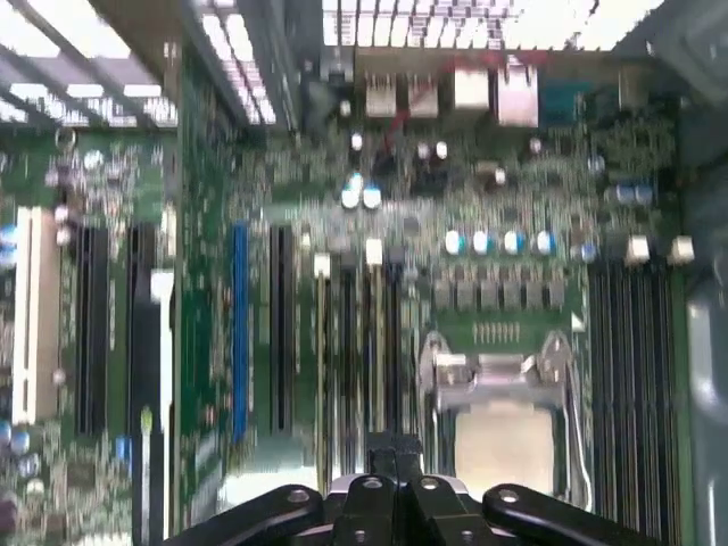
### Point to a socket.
(x=501, y=437)

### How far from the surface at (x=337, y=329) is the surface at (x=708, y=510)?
18.3 centimeters.

